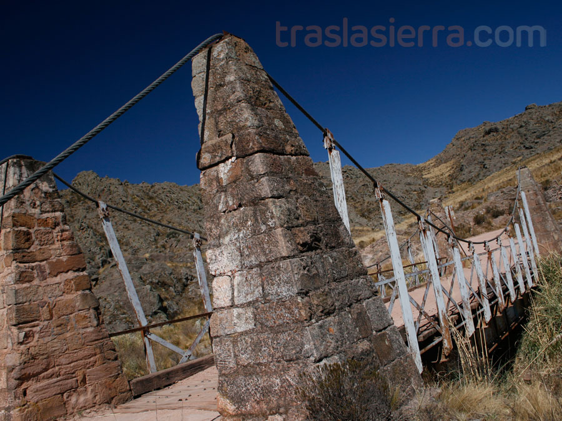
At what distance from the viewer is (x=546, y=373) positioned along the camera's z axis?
4504 mm

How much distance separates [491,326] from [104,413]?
6.42 metres

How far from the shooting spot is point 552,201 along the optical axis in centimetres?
2045

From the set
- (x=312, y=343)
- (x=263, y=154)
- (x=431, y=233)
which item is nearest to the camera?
(x=312, y=343)

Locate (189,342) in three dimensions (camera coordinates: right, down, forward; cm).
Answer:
(-198, 286, 866)

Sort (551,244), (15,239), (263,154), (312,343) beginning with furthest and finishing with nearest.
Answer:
(551,244), (15,239), (263,154), (312,343)

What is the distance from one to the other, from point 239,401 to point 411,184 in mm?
55452

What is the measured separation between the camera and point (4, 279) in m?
4.55

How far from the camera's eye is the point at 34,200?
192 inches

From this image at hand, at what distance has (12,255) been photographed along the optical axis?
15.0 feet

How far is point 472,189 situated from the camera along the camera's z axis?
139 ft

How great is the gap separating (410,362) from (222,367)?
4.71 feet

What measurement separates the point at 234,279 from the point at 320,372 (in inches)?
34.8

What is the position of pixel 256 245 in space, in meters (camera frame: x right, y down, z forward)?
(-0.18, 0.25, 2.84)

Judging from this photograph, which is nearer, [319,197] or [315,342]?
[315,342]

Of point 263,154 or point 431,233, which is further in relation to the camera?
point 431,233

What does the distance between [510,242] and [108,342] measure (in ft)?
29.2

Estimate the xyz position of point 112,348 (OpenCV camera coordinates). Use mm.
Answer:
(-2054, 1678, 4855)

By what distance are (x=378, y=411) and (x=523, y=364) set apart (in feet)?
15.0

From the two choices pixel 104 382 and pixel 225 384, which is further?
pixel 104 382

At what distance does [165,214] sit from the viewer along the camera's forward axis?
25625 millimetres

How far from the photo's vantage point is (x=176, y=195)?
96.1ft

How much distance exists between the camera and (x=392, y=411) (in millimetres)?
2609
